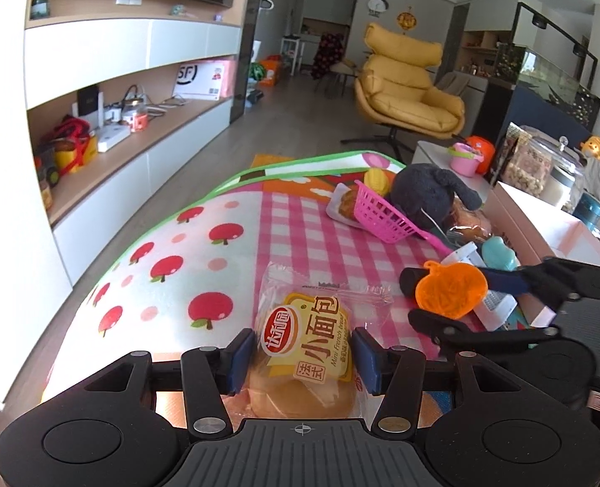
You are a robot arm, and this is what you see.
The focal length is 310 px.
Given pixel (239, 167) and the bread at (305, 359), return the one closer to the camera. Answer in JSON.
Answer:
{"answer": "bread at (305, 359)"}
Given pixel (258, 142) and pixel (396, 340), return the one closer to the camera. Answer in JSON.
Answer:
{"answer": "pixel (396, 340)"}
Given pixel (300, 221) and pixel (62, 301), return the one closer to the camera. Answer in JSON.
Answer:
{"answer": "pixel (300, 221)"}
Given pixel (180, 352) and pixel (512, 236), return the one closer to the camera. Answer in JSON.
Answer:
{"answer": "pixel (180, 352)"}
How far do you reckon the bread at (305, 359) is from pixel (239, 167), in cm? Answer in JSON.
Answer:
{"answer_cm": 159.5}
